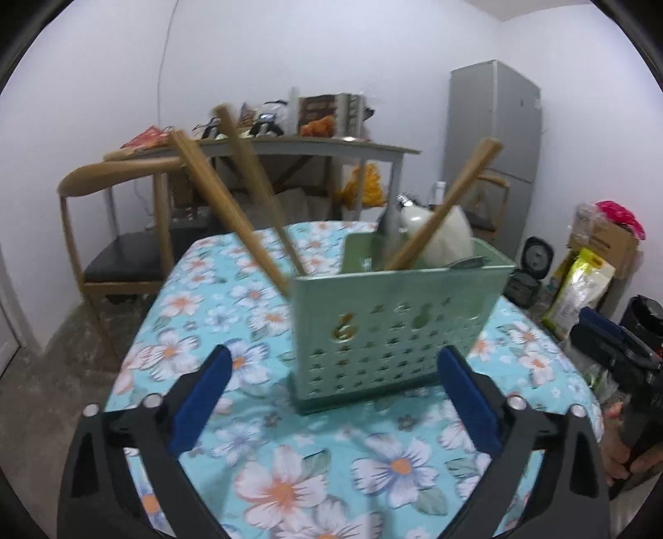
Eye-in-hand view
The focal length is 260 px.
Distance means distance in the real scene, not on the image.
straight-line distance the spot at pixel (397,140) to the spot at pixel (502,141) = 889mm.
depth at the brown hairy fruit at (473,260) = Not in frame.
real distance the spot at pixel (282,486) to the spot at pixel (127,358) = 224mm.
